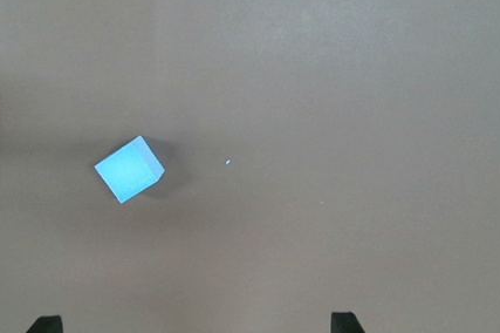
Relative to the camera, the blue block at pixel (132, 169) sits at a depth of 22.9 in.
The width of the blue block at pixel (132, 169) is 2.8 in.
